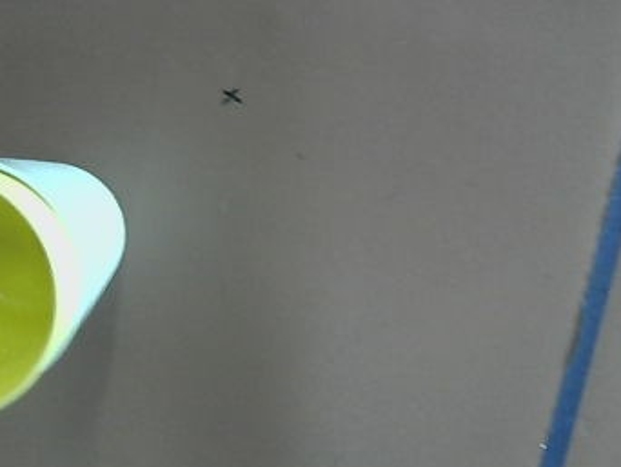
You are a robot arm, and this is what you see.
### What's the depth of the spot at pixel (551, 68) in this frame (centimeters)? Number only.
33.0

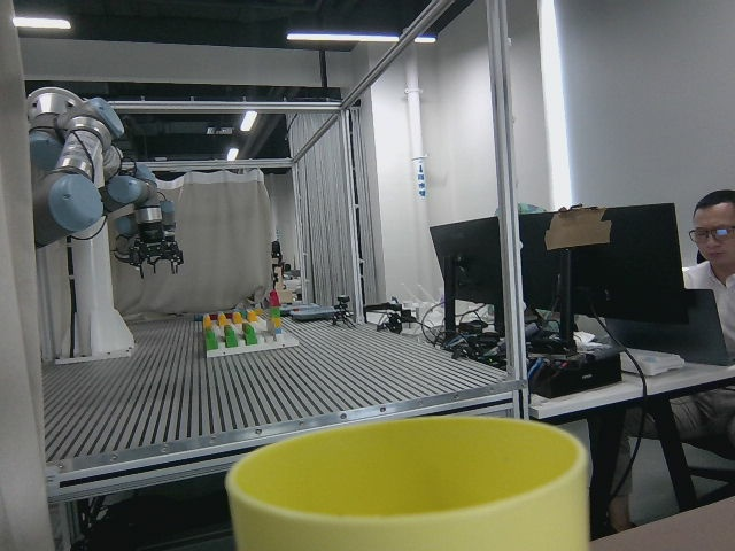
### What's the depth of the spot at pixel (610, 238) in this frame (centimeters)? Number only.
142.0

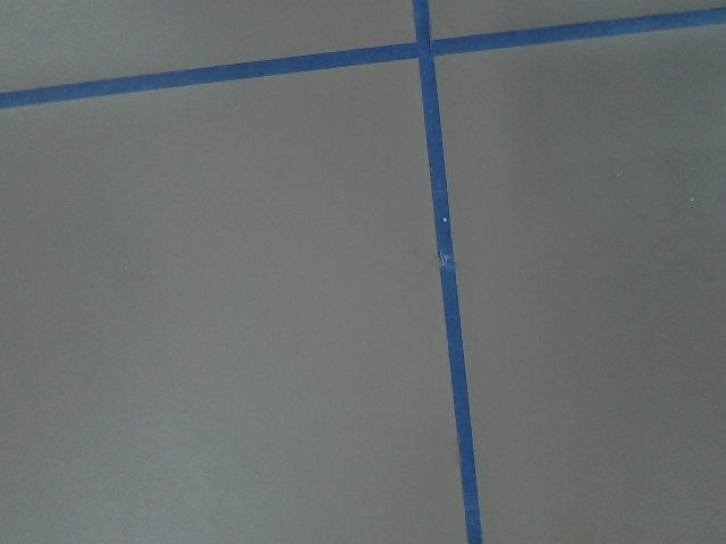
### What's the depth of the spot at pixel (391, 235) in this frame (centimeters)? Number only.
33.8

